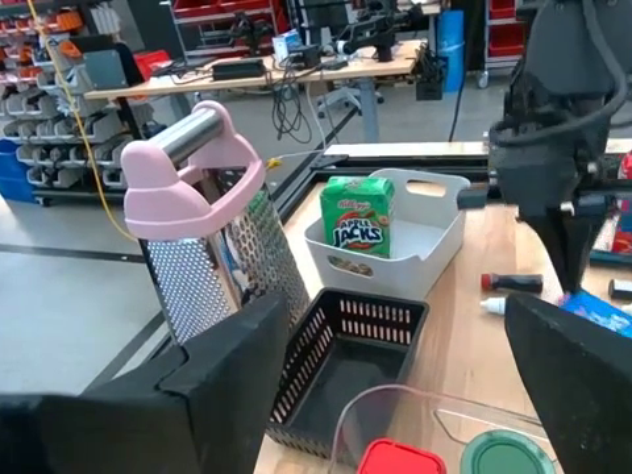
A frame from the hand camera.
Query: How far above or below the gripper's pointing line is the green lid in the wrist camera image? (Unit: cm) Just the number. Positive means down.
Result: 12
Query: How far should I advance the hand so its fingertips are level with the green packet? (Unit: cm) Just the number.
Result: 35
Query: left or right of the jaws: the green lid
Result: right
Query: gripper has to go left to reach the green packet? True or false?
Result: True.
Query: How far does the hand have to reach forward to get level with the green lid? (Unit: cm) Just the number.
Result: 7
